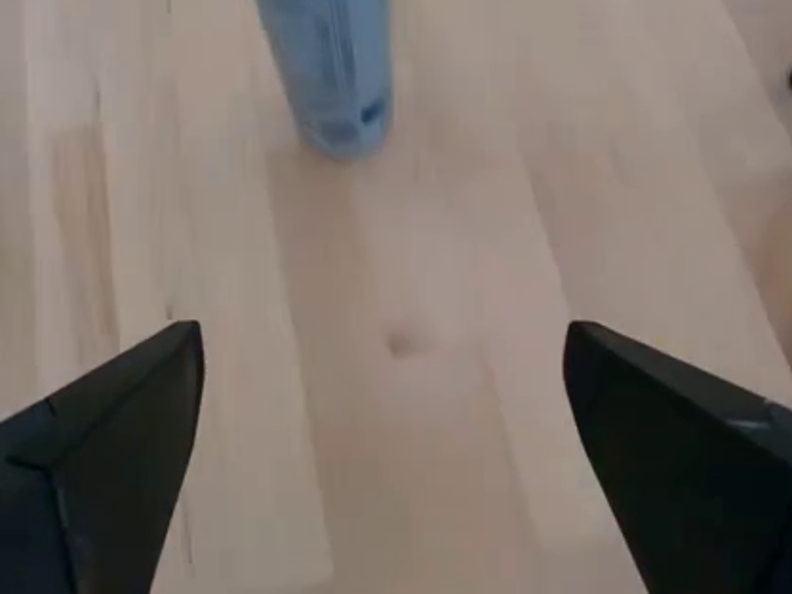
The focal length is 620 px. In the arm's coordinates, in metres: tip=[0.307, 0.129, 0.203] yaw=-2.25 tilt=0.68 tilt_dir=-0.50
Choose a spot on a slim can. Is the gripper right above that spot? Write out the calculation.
Slim can: pixel (318, 23)
Where the gripper would land: (416, 417)
Error right in the picture ~ -0.029 m
Error up in the picture ~ 0.142 m
Picture right, in the arm's axes = (cos(yaw), sin(yaw)) = (cos(-2.25), sin(-2.25)) = (-0.628, -0.778)
Picture up, in the arm's axes = (-sin(yaw), cos(yaw)) = (0.778, -0.628)
Move = error right * picture right + error up * picture up = -0.029 * (-0.628, -0.778) + 0.142 * (0.778, -0.628) = (0.129, -0.067) m
New position = tip + move = (0.307, 0.129) + (0.129, -0.067) = (0.436, 0.062) m
Length of the move = sqrt(0.129**2 + (-0.067)**2) = 0.145 m
Lined up (within 0.02 m)? 0.145 >= 0.02, so no
